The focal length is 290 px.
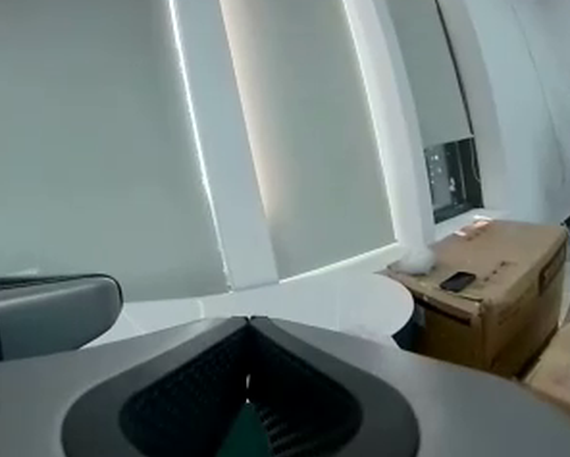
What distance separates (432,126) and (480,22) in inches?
33.45

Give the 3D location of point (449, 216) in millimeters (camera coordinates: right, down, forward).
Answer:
(1153, -53, 1935)

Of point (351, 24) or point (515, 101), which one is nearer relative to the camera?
point (351, 24)

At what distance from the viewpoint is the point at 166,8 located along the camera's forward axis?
109.6 centimetres

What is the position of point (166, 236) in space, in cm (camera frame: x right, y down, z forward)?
(-54.7, 4.6, 129.3)

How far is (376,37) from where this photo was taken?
4.305 ft

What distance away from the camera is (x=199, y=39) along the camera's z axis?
1049 mm

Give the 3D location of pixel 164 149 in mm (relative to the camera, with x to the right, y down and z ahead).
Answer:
(-551, -353, 1225)

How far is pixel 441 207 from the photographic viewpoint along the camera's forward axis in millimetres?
2011

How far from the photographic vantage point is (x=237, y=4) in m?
1.202

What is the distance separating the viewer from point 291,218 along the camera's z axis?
147.5 centimetres

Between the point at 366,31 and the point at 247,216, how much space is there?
1.186 metres

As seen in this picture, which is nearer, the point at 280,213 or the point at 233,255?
the point at 233,255

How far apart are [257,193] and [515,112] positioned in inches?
74.79

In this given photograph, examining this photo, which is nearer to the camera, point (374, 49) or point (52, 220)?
point (52, 220)

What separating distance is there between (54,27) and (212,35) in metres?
0.821

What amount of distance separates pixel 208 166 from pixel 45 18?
115.9 centimetres

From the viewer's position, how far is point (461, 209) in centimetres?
198.2

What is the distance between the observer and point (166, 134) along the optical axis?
1.215m

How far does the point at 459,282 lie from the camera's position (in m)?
0.948

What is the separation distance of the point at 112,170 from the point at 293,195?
0.880m
